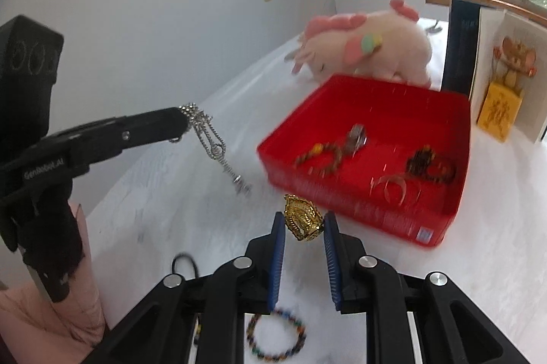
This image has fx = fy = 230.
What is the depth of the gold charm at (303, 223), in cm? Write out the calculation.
True span: about 2.3 cm
Edge pixels: (303, 199), (304, 240)
Apparent span = sqrt((304 - 303)^2 + (240 - 199)^2) = 41 px
Distance = focal length * true span / apparent span = 230 * 2.3 / 41 = 12.9 cm
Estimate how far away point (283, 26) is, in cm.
153.2
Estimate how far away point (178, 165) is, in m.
0.434
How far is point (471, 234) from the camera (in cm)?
21.5
